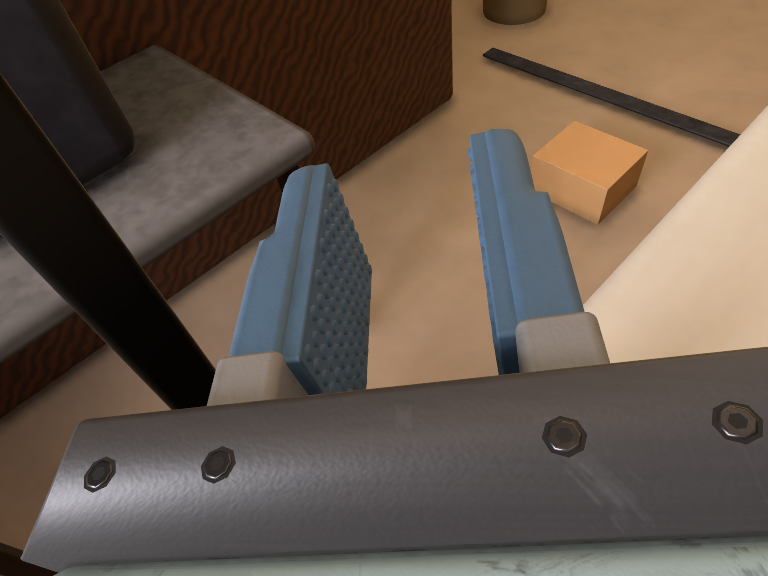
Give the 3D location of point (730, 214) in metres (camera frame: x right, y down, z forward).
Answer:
(0.374, -0.079, 0.574)

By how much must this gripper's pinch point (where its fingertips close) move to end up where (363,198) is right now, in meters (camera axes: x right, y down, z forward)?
(-0.076, -0.282, 1.657)

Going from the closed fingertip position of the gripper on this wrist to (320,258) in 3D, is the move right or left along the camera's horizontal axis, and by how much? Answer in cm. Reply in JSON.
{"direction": "left", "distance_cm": 2.0}

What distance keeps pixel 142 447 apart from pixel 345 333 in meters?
0.048

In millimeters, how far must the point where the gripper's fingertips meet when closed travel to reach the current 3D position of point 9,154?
379

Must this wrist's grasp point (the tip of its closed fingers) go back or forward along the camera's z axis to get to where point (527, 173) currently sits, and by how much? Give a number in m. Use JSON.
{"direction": "back", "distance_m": 0.029}

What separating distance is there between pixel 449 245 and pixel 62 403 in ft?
3.805

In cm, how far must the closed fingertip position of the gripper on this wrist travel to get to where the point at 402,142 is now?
189.3

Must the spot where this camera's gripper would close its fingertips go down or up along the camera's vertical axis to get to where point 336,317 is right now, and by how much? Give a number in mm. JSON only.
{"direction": "down", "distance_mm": 25}

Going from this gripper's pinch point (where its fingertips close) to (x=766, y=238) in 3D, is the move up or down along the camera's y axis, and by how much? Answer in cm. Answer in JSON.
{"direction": "up", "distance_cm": 3.2}

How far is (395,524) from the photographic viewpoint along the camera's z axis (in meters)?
0.059

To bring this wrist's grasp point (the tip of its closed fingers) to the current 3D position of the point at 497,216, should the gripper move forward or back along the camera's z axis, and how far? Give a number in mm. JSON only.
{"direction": "back", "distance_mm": 35}

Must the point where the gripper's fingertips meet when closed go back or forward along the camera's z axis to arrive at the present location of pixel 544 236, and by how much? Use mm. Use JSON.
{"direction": "back", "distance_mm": 42}

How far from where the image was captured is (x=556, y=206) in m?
1.662

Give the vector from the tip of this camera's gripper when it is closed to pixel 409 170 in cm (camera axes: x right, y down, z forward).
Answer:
(8.1, -38.9, 171.9)

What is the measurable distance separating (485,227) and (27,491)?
155.6 cm

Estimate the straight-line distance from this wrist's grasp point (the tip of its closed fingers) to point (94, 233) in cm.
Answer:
41.5

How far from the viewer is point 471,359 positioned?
4.472ft

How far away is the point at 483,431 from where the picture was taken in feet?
0.207

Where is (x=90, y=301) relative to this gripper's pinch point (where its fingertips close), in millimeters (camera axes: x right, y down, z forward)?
(-276, 31, 357)
